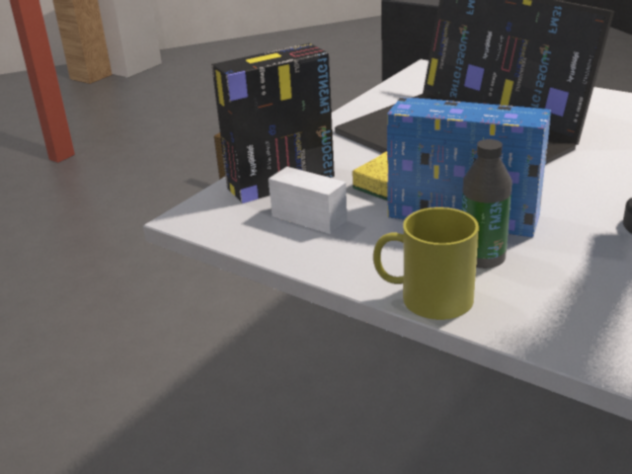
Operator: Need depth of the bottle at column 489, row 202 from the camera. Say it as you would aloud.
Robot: Ninety-seven centimetres
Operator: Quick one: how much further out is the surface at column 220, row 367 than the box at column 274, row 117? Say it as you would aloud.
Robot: Seventy-eight centimetres
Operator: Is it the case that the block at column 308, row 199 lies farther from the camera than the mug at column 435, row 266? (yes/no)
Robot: Yes
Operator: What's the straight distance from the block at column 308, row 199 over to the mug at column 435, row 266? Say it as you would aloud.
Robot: Twenty-seven centimetres
